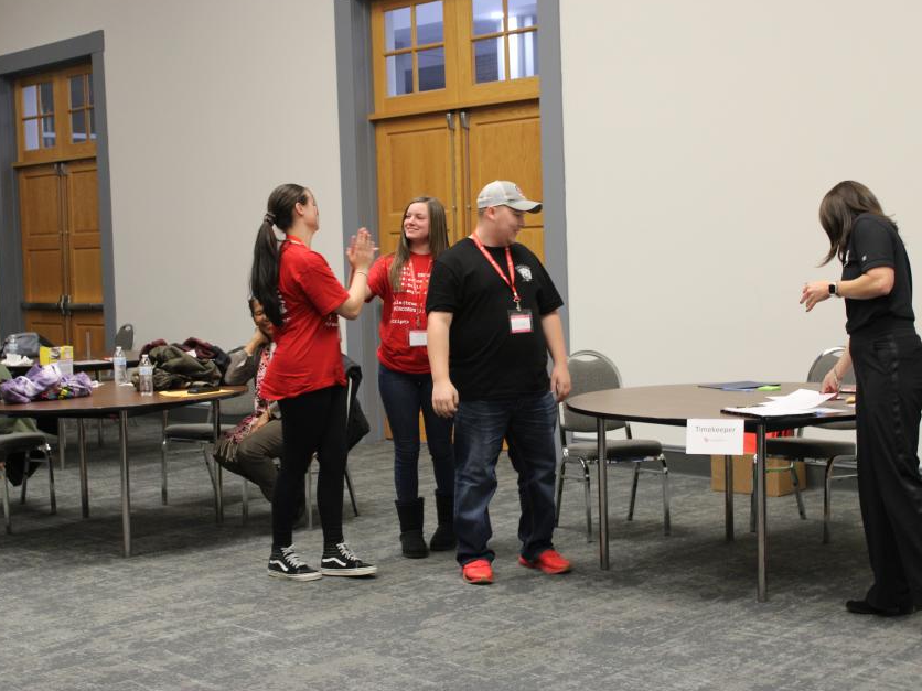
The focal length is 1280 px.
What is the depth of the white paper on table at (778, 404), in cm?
428.9
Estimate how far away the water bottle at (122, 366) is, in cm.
630.5
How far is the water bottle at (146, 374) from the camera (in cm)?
568.0
